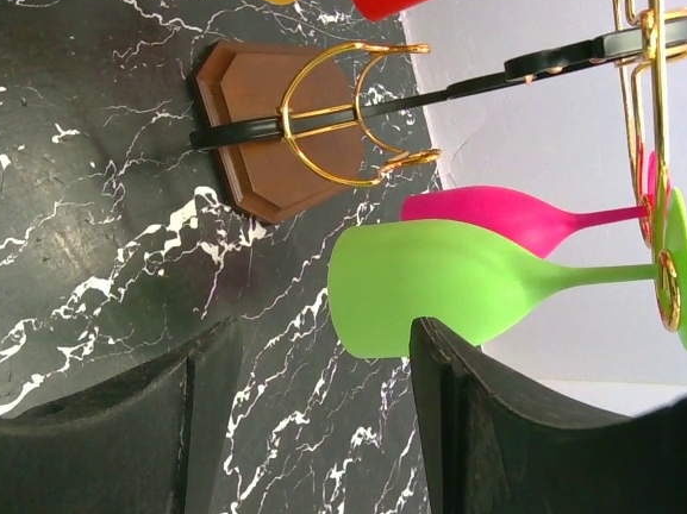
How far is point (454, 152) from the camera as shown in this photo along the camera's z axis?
0.764 m

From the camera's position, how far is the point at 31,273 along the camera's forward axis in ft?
0.740

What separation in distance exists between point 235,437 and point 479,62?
2.017ft

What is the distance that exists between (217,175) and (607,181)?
0.601 meters

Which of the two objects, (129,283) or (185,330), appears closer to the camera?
(129,283)

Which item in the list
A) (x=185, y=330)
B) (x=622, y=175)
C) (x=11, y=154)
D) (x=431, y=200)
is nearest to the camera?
(x=11, y=154)

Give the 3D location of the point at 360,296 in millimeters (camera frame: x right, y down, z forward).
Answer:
(9, 21, 246)

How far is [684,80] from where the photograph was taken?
23.67 inches

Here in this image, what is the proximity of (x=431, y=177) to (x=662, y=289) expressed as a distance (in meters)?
0.555

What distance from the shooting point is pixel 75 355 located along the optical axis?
23.9 centimetres

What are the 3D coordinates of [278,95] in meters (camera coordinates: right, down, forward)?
(-0.053, -0.130, 0.382)

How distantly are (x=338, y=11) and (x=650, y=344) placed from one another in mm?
720

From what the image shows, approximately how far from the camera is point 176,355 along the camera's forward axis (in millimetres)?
106

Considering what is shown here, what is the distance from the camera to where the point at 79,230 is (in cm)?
24.8

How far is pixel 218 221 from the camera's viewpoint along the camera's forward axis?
334mm

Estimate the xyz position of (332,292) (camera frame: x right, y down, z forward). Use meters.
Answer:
(-0.006, 0.019, 0.255)

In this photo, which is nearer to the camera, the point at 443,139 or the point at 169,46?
the point at 169,46

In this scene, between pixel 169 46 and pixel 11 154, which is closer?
pixel 11 154

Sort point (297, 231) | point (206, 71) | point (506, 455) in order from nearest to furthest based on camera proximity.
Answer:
point (506, 455) < point (206, 71) < point (297, 231)

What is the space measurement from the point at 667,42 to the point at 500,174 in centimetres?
55.2

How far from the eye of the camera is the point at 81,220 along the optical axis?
249 mm

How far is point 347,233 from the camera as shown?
27.5 cm

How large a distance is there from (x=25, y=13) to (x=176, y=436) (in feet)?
0.816
